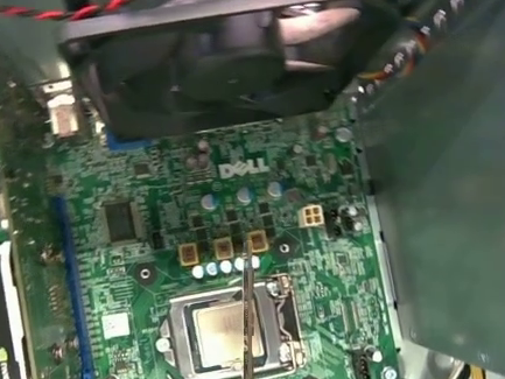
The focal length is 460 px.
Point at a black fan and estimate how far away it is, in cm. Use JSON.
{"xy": [233, 35], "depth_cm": 13.4}
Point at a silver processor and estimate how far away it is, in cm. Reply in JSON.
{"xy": [224, 336], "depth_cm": 23.8}
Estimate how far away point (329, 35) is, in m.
0.151
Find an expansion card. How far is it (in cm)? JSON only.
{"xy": [13, 339], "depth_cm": 16.9}
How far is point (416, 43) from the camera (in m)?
0.189
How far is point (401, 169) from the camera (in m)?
0.226
